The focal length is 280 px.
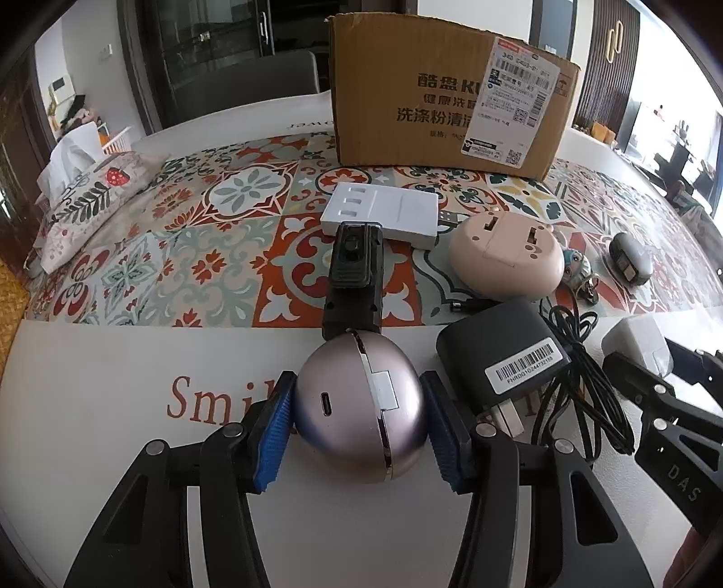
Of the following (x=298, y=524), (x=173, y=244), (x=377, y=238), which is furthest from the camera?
(x=173, y=244)

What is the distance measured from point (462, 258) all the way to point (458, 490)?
0.365 feet

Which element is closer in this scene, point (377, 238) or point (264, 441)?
point (264, 441)

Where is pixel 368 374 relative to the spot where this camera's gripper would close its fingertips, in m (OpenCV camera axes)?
(0.004, -0.011, -0.032)

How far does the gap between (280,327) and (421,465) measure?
0.327 ft

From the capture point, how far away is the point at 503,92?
16.0cm

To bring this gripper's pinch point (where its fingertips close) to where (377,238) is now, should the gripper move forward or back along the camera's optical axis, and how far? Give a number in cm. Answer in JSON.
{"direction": "forward", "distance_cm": 2.2}

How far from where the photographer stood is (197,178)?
0.857ft

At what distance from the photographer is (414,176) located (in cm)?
23.6

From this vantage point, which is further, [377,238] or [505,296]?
[377,238]

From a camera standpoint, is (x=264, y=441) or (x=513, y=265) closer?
(x=264, y=441)

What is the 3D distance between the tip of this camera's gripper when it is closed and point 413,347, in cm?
3.3

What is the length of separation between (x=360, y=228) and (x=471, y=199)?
12.5 centimetres

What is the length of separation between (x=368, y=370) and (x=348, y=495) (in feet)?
0.19

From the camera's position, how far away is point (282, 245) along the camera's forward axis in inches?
7.22

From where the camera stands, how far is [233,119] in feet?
1.35

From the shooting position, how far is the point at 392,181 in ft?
0.75

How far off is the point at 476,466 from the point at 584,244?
0.781ft

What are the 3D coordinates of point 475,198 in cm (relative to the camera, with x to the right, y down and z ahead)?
(10.3, -9.6, 21.6)

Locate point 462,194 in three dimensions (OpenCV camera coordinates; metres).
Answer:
(0.091, -0.099, 0.218)

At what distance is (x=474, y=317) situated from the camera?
4.57 inches

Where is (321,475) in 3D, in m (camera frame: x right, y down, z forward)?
(-0.016, 0.072, 0.104)

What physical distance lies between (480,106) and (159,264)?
0.985 feet

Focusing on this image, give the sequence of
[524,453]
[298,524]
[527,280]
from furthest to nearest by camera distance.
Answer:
[527,280] > [298,524] > [524,453]

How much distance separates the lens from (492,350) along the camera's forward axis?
0.343 ft

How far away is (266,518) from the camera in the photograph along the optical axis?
0.09 meters

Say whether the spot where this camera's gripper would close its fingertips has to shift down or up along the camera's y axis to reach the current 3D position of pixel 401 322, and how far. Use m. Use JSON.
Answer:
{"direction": "up", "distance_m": 0.027}
